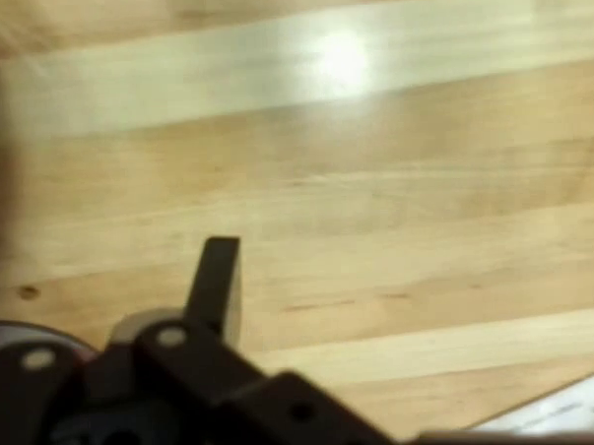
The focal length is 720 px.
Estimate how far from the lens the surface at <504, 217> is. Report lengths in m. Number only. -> 0.222
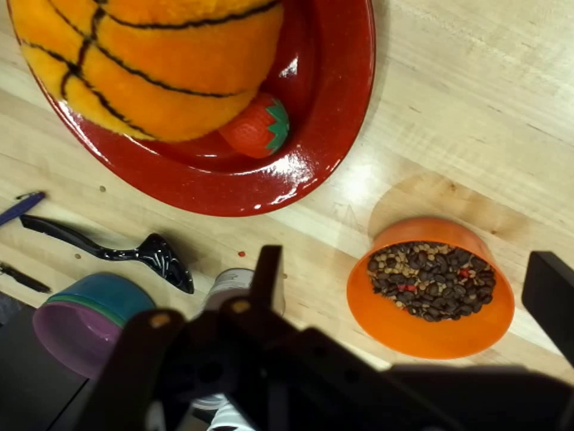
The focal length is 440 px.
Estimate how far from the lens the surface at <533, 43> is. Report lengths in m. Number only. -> 0.241
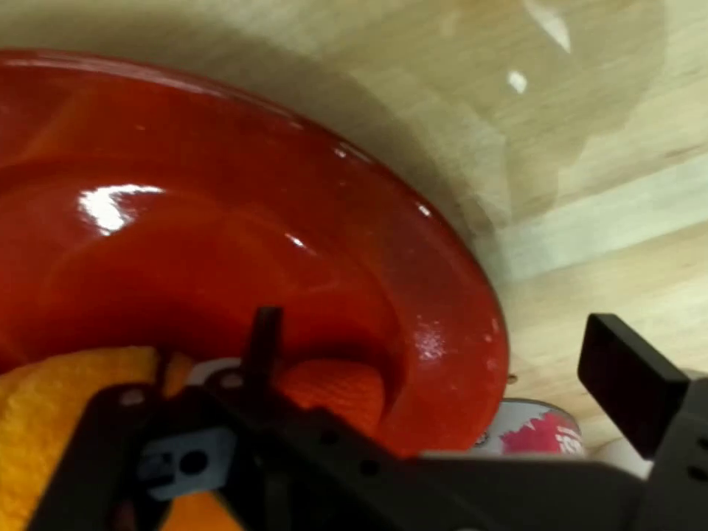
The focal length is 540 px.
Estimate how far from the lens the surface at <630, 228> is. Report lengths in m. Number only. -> 0.171
